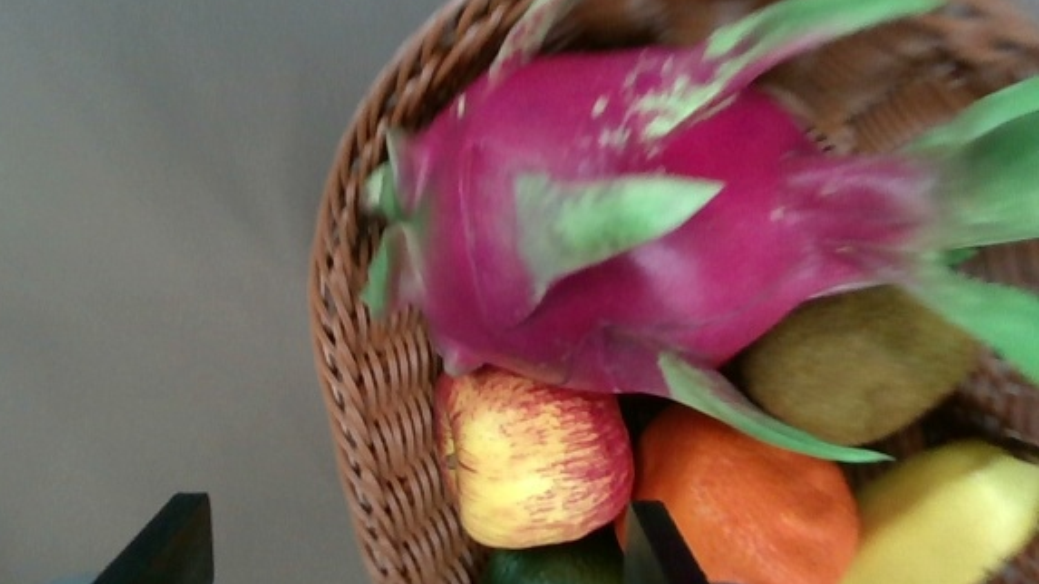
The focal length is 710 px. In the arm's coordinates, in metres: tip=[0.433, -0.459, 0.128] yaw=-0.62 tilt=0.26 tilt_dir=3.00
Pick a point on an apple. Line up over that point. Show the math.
Apple: at (537, 456)
Going straight down, the gripper lands at: (473, 438)
Gap right in the picture ≈ 0.020 m
Gap up in the picture ≈ -0.004 m
Picture right, in the arm's axes = (cos(yaw), sin(yaw)) = (cos(-0.62), sin(-0.62)) = (0.814, -0.581)
Picture up, in the arm's axes = (-sin(yaw), cos(yaw)) = (0.581, 0.814)
Move = gap right * picture right + gap up * picture up = 0.020 * (0.814, -0.581) + (-0.004) * (0.581, 0.814) = (0.014, -0.015) m
Goal = tip + move = (0.433, -0.459) + (0.014, -0.015) = (0.447, -0.474) m
Length of the move = sqrt(0.014^2 + (-0.015)^2) = 0.021 m
Lined up to begin with (within 0.02 m)? 0.021 >= 0.02, so no
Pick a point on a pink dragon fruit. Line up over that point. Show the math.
Pink dragon fruit: at (606, 216)
Going straight down, the gripper lands at: (473, 438)
Gap right in the picture ≈ 0.041 m
Gap up in the picture ≈ 0.076 m
Picture right, in the arm's axes = (cos(yaw), sin(yaw)) = (cos(-0.62), sin(-0.62)) = (0.814, -0.581)
Picture up, in the arm's axes = (-sin(yaw), cos(yaw)) = (0.581, 0.814)
Move = gap right * picture right + gap up * picture up = 0.041 * (0.814, -0.581) + 0.076 * (0.581, 0.814) = (0.078, 0.038) m
Goal = tip + move = (0.433, -0.459) + (0.078, 0.038) = (0.511, -0.421) m
Length of the move = sqrt(0.078^2 + 0.038^2) = 0.087 m
Lined up to begin with (within 0.02 m)? 0.087 >= 0.02, so no
